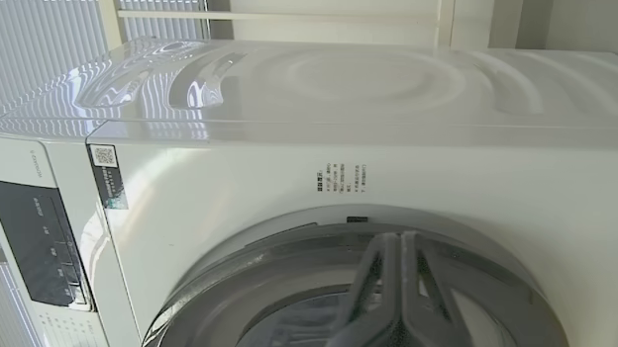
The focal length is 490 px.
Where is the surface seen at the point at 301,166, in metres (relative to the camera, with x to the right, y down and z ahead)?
(-0.005, -0.005, 0.435)

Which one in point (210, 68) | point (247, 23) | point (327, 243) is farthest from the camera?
point (247, 23)

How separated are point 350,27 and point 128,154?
752mm

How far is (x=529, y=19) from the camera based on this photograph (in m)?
0.980

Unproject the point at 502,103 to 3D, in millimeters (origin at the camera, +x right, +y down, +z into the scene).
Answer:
(203, -73, 484)

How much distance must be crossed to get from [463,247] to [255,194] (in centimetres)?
19.3

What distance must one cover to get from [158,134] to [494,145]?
0.300 m

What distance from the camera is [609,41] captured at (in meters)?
0.777

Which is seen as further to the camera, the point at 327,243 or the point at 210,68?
the point at 210,68

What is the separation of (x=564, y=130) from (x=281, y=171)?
265 millimetres

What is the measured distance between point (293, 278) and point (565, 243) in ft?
0.870

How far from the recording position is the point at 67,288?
52.8cm

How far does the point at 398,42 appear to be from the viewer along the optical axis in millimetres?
1097

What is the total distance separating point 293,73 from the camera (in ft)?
1.952

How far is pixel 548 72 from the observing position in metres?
0.565

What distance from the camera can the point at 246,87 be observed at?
55.9 centimetres

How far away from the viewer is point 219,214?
46.9 centimetres

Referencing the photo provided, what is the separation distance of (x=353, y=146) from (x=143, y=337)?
1.018 ft

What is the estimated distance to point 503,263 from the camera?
0.413m

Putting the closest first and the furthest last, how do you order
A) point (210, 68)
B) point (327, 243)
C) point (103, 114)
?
point (327, 243), point (103, 114), point (210, 68)

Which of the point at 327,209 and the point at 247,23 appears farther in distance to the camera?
the point at 247,23

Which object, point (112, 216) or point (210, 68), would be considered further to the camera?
point (210, 68)

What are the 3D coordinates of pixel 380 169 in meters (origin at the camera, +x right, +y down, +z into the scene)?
(0.065, -0.003, 0.427)
